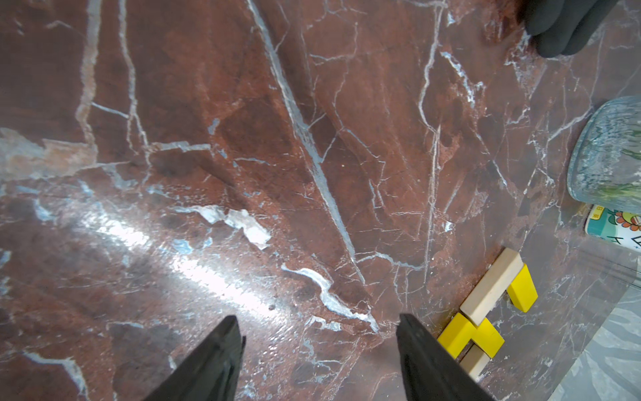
**Question:** Camera distance of the tan block seen at (481, 299), in m?
**Answer:** 0.255

**Question:** How long is the tan block seen at (481, 299) in actual size, in m?
**Answer:** 0.092

